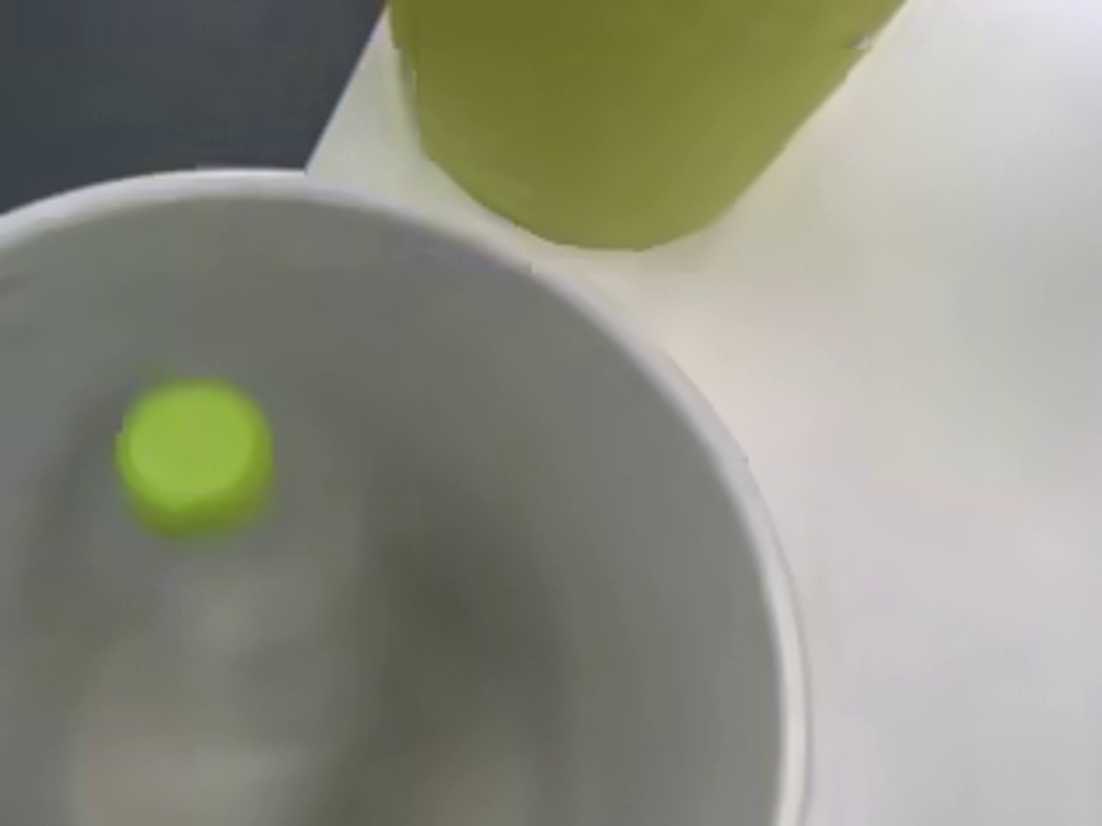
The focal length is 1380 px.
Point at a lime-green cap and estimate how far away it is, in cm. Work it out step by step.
Position in the image: (176, 453)
Edges: (117, 458), (271, 458)
Span in the image = 271 - 117 = 154 px
Actual span ~ 3.3 cm
Distance from the camera = focal length * actual span / span in the image = 1380 * 3.3 / 154 = 29.6 cm
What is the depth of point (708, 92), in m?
0.398
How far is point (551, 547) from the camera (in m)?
0.365
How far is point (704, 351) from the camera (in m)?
0.527
